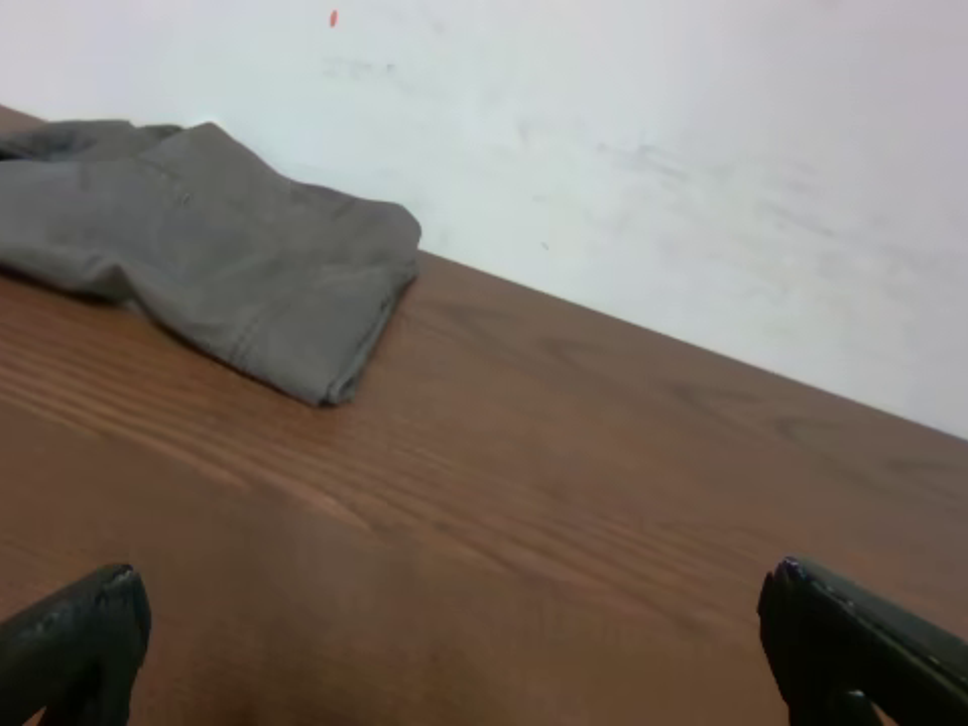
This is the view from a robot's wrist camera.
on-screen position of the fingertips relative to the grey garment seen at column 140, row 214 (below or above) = below
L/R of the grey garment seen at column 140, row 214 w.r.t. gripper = left
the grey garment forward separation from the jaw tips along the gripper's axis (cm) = 35.4
